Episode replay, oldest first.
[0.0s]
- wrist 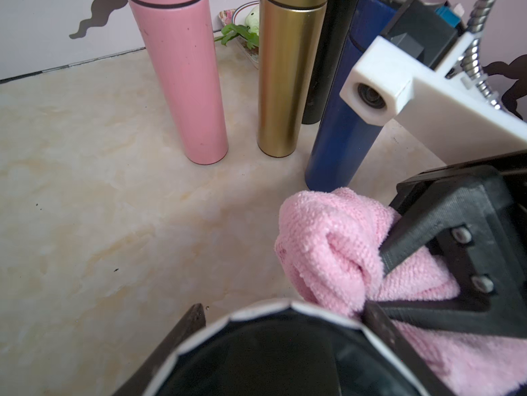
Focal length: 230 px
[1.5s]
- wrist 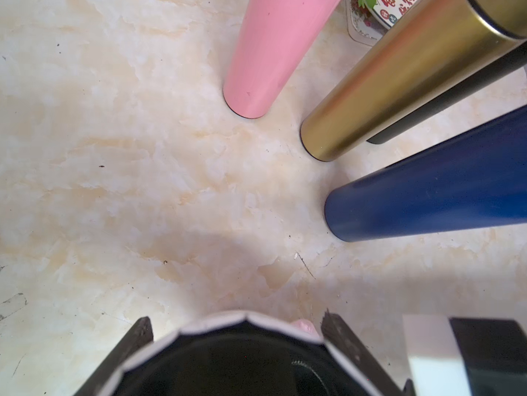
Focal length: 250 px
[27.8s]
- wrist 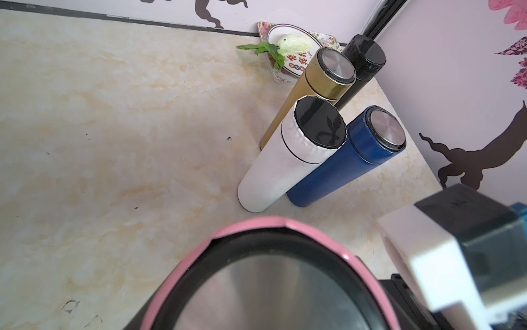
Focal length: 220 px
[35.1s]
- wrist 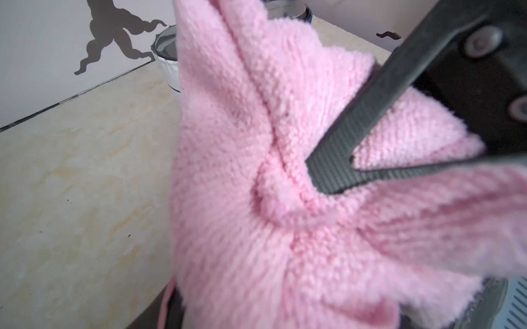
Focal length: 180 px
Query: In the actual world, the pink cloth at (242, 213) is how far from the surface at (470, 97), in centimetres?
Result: 8.0
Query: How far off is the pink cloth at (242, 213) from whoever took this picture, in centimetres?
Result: 5.5
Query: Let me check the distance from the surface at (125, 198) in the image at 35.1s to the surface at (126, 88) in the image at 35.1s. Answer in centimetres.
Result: 28.8
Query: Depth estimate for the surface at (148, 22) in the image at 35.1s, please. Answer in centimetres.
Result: 49.9
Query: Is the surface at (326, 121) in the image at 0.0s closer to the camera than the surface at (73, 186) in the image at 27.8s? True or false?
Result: True
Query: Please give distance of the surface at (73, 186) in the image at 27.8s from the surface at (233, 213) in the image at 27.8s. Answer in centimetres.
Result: 23.4
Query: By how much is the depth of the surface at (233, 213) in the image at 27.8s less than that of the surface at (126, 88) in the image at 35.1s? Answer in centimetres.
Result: 8.0
